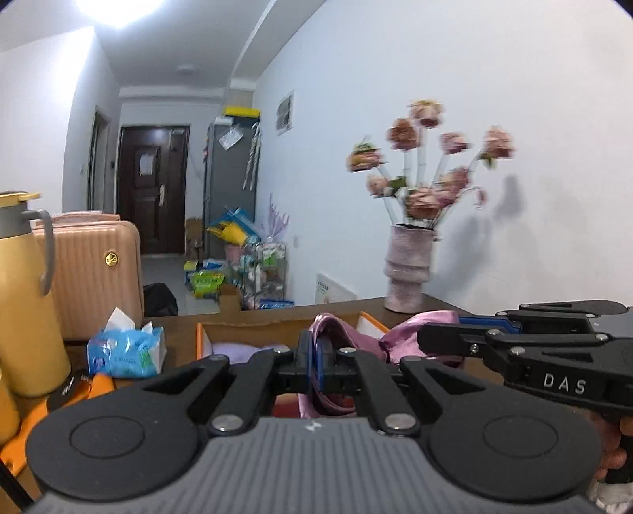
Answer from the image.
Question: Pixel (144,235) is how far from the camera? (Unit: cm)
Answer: 413.6 centimeters.

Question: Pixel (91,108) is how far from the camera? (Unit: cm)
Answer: 218.3 centimeters.

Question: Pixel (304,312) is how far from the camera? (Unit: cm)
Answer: 75.9 centimeters.

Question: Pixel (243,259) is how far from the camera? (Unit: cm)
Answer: 253.8 centimeters.

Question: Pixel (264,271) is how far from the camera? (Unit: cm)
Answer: 227.3 centimeters.

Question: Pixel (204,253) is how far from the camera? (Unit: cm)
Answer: 314.7 centimeters.

